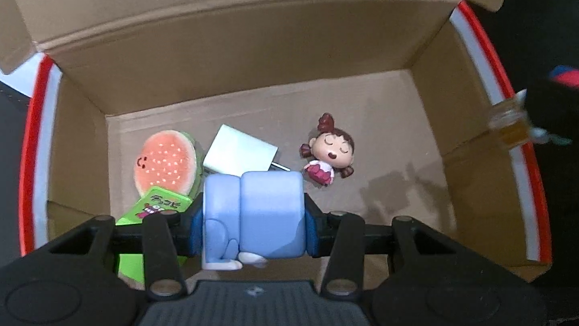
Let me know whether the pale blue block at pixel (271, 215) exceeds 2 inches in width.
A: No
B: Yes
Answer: A
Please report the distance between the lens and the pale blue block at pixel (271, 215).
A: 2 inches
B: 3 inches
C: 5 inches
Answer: C
